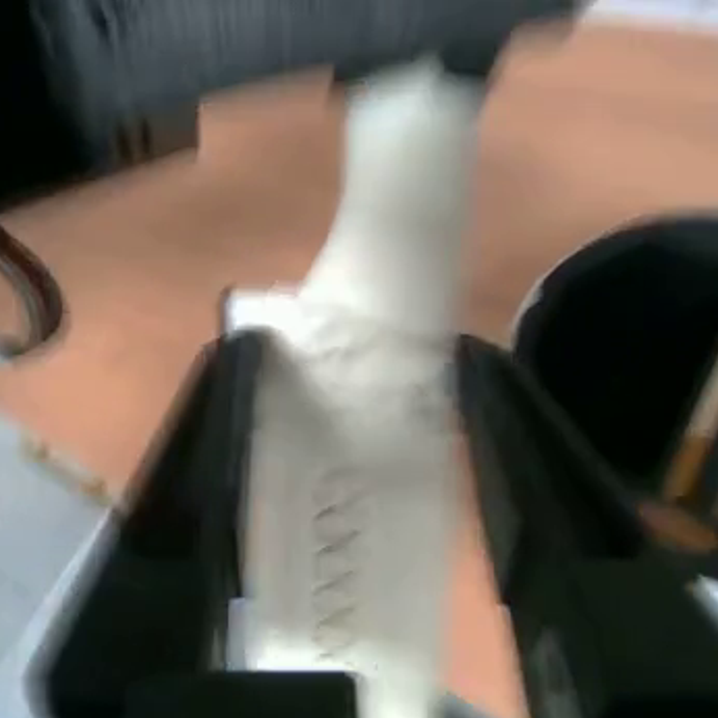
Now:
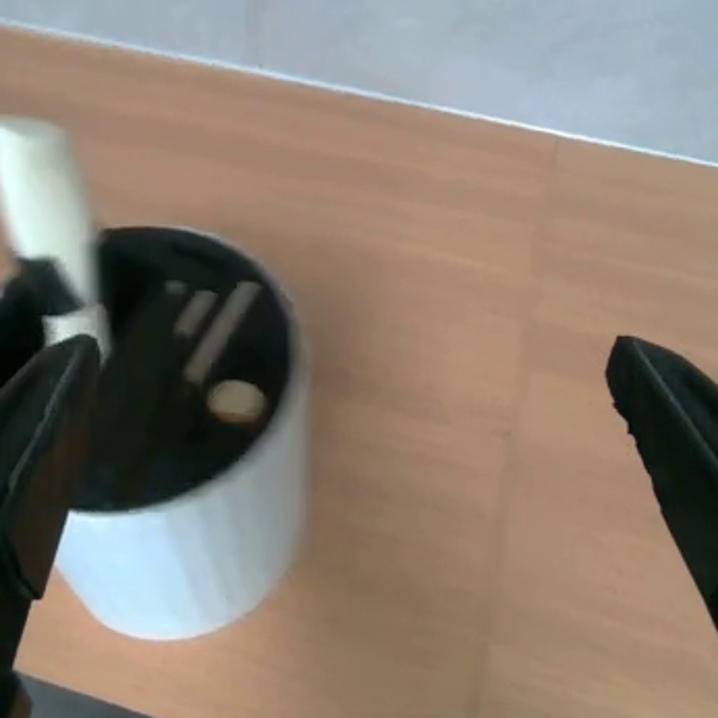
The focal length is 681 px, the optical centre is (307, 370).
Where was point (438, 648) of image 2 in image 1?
out of view
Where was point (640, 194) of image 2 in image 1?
out of view
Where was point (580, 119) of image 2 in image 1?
out of view
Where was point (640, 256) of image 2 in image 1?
out of view
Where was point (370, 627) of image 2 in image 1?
out of view
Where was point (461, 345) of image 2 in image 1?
out of view
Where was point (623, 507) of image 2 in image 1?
out of view
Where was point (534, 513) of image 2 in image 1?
out of view
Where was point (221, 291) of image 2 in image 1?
out of view
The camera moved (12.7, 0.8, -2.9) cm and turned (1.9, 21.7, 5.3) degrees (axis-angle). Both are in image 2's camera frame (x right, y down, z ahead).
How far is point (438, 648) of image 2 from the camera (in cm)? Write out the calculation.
Match in image 1: out of view, so can't triangulate
Depth: about 42.5 cm
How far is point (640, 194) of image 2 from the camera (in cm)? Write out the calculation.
Match in image 1: out of view, so can't triangulate
Depth: about 62.2 cm
